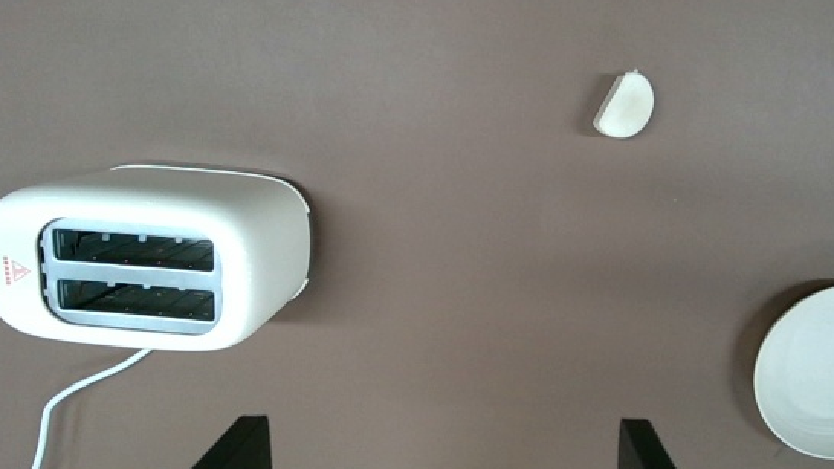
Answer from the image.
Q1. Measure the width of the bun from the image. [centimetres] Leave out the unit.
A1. 4.6

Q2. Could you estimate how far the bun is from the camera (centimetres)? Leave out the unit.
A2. 55.2

